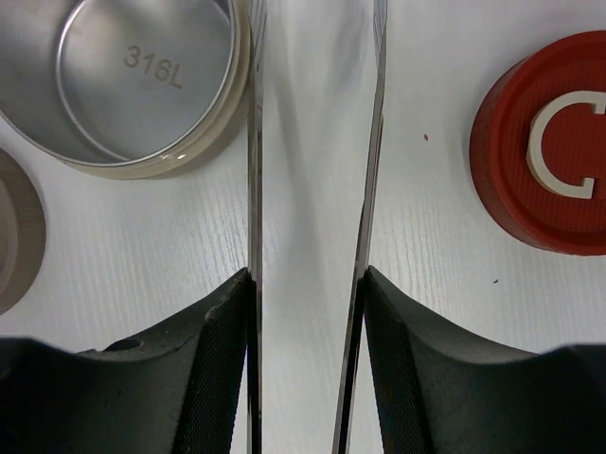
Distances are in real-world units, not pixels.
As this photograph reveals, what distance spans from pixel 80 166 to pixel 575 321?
27.3cm

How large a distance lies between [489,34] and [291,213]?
0.148 meters

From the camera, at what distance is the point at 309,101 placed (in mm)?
206

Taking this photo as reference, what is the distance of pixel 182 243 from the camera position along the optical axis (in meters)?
0.211

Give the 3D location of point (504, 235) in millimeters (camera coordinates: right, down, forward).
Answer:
(112, 4, 211)

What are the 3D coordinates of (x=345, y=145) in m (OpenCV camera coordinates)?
(0.021, -0.046, 0.208)

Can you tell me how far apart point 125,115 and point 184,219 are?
63 mm

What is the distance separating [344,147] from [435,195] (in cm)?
5.8

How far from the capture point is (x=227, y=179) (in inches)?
8.22

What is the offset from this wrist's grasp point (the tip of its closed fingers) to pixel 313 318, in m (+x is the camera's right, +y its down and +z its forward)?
(0.005, 0.033, 0.065)

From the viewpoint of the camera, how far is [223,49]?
7.72 inches

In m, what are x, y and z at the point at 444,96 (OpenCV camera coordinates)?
(0.076, -0.073, 0.206)

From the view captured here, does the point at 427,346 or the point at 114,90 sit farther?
the point at 114,90

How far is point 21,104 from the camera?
0.531ft

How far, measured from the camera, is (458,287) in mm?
214

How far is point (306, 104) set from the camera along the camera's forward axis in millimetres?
206

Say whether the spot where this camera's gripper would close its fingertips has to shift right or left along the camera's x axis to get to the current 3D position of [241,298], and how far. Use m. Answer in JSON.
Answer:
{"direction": "left", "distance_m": 0.020}

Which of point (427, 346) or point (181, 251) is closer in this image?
point (427, 346)

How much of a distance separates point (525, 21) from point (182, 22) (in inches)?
7.36

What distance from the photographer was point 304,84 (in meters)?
0.205

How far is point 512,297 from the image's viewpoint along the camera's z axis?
0.214m

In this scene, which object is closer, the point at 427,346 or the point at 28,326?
the point at 427,346

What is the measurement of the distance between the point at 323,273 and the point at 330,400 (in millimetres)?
76

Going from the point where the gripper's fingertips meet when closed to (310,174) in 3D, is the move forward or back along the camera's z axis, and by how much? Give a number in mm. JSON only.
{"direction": "forward", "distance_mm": 59}

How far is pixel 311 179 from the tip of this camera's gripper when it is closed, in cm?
7.5
